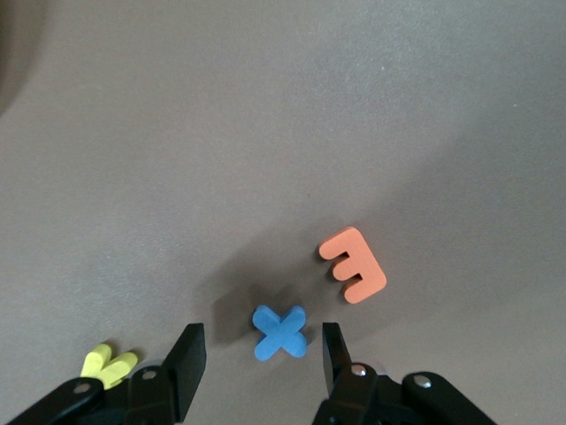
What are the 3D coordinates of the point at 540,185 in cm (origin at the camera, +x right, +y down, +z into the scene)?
(11.7, -1.3, 15.5)

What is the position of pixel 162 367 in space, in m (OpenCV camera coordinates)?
(-0.043, 0.053, 0.118)

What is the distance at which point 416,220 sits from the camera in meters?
0.158

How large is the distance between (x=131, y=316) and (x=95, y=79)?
113mm

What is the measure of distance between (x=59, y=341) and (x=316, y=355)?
0.128 m

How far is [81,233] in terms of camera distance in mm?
163

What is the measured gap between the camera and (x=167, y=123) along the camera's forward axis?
0.156 metres

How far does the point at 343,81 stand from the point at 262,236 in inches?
3.13

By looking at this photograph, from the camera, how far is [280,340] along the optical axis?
0.517 ft

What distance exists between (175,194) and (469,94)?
14.1 cm

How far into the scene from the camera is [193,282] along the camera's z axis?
164 millimetres

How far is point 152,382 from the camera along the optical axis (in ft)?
0.356

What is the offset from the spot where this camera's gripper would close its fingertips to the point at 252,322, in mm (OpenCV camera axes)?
(-5, -7, 1)

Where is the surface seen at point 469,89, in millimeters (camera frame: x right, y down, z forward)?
(82, -55, 151)

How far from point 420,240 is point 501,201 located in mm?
41

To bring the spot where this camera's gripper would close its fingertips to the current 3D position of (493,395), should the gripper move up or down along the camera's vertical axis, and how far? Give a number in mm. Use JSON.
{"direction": "down", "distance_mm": 29}

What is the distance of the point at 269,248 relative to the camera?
161mm

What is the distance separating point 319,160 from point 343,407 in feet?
0.331

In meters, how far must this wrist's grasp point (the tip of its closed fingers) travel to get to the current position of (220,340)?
0.021

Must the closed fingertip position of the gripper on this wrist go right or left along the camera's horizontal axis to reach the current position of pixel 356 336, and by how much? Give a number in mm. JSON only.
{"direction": "right", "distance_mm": 45}

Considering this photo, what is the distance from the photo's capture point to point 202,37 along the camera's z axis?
15.2 centimetres

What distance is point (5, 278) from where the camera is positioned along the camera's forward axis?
16.6cm
